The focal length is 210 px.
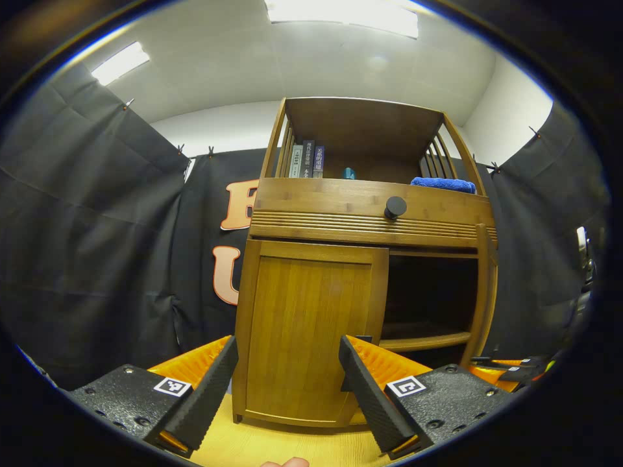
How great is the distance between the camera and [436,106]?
139.1 cm

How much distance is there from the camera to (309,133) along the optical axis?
0.609 m

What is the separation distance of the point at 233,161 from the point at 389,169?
805 mm

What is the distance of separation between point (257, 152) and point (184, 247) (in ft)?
2.217

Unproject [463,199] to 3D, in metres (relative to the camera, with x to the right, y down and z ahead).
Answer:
(0.244, -0.062, 0.265)

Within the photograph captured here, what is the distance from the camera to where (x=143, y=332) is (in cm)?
59.4

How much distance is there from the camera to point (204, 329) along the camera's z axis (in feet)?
2.670

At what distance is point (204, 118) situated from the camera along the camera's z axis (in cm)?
147.9

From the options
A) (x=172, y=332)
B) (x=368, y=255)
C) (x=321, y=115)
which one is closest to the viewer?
(x=368, y=255)

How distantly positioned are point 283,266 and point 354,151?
581 millimetres

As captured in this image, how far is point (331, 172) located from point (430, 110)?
0.408 metres

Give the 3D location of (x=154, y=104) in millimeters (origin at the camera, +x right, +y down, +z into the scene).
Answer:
(-1687, -1683, 1380)

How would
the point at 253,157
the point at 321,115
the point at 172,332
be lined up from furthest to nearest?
the point at 253,157, the point at 172,332, the point at 321,115

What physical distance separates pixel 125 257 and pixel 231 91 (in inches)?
74.33

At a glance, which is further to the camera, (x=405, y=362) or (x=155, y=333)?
(x=155, y=333)

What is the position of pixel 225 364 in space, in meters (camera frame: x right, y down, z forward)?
(-0.050, 0.091, 0.094)

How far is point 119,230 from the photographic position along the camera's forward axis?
0.586 metres

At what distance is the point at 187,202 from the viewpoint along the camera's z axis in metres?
0.950

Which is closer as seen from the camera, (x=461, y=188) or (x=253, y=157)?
(x=461, y=188)

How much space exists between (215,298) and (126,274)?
0.433 meters

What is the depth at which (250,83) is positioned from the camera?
1.383 meters

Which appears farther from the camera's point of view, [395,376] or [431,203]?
[431,203]

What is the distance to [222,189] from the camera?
965mm
